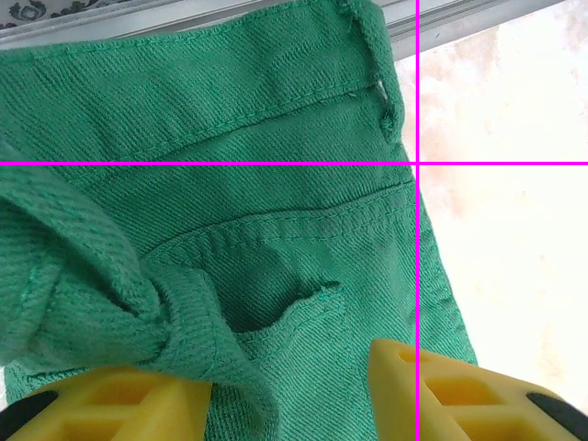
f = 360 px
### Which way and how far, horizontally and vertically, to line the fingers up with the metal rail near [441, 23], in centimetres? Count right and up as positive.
[8.2, 8.4]

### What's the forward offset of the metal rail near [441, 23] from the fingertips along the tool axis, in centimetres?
15.5

